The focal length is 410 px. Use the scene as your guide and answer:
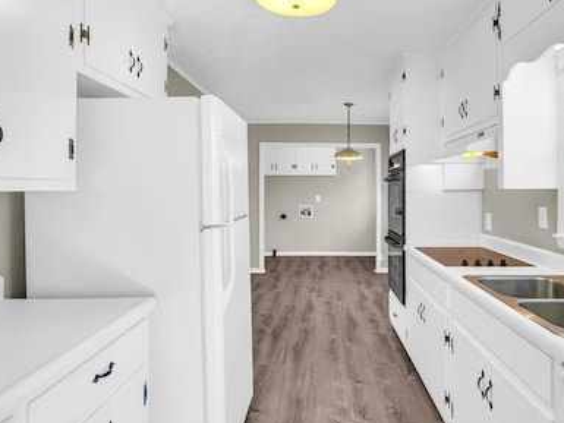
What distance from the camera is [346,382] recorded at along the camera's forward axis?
2.87 meters

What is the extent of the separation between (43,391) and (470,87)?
2.44 m

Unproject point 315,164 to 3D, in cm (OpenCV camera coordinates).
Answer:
(65, -88, 740)

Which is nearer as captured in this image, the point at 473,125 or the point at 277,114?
the point at 473,125

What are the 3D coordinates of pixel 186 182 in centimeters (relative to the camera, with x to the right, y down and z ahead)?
(-38, -13, 175)

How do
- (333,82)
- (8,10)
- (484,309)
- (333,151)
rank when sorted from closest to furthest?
1. (8,10)
2. (484,309)
3. (333,82)
4. (333,151)

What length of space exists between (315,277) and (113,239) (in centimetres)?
461

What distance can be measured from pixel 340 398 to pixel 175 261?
155cm

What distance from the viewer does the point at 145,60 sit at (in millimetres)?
2386

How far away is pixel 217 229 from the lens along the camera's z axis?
1.82m

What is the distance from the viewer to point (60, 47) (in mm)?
1625

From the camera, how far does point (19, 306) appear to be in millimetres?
1704

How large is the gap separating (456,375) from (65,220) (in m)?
1.92

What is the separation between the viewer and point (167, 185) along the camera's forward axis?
1.76 metres

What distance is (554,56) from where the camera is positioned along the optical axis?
1.91 m

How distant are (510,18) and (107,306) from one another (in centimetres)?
218

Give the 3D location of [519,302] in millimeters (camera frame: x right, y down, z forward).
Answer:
(928, 351, 1524)

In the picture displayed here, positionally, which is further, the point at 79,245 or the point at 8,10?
the point at 79,245

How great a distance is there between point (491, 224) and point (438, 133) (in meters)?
0.80

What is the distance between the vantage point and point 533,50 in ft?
5.14

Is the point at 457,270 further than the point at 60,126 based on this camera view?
Yes

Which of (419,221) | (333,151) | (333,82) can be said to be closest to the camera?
(419,221)

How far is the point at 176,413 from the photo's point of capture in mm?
1848
